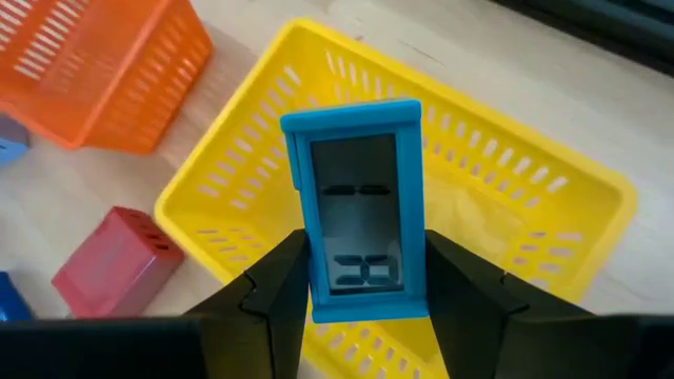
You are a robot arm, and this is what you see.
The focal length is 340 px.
Would 'it's to the right of the blue block at <15, 312>' be a correct hint for locating the small blue-framed display block at <354, 142> in this photo?
yes
Which direction, right or left in the image, do you nudge the small blue-framed display block at <354, 142> to move it nearer the blue block at <15, 312>?
left
